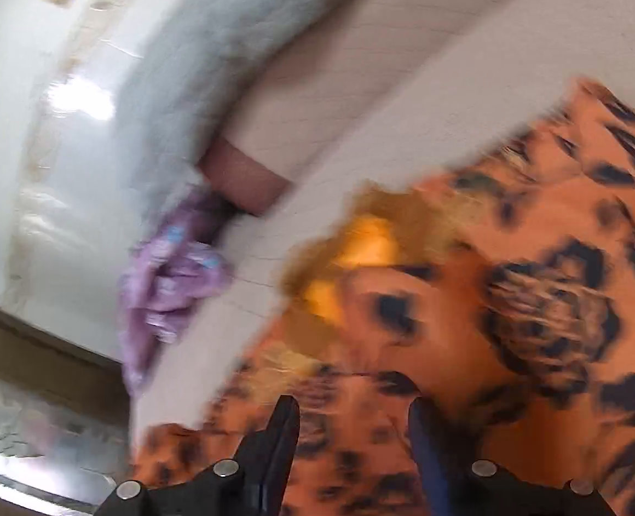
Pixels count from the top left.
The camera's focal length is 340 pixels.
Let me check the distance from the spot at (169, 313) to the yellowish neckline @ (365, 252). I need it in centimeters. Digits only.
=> 37.0
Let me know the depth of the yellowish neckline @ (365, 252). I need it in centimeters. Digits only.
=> 23.1
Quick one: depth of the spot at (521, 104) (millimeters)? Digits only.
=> 198
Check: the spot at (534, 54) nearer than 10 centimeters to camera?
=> No
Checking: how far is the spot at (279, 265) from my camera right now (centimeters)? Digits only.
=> 35.5
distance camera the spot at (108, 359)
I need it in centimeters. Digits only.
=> 99.7
